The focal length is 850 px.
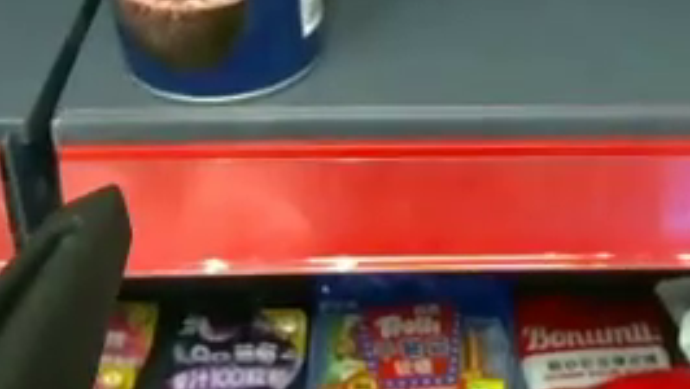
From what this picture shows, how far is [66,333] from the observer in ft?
0.342

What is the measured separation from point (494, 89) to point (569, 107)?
0.078 feet

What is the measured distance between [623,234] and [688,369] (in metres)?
0.414

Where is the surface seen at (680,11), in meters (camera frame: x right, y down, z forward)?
(0.118, -0.064, 0.296)

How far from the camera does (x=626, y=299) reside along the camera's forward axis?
27.31 inches

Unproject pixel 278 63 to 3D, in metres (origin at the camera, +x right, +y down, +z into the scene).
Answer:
(-0.019, -0.039, 0.263)

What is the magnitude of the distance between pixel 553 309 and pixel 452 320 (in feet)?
0.318

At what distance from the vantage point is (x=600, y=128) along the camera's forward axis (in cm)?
24.9

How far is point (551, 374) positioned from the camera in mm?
632

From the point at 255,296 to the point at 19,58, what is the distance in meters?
0.431

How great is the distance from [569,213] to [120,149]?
5.29 inches

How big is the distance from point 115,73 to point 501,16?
13.0 cm

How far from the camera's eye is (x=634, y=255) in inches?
9.99

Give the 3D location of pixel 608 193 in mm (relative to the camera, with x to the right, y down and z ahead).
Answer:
(79, 0, 250)

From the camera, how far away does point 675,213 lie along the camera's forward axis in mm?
251

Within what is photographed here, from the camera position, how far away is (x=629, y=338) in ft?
2.133

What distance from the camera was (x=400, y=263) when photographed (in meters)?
0.257

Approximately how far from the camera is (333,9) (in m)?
0.304
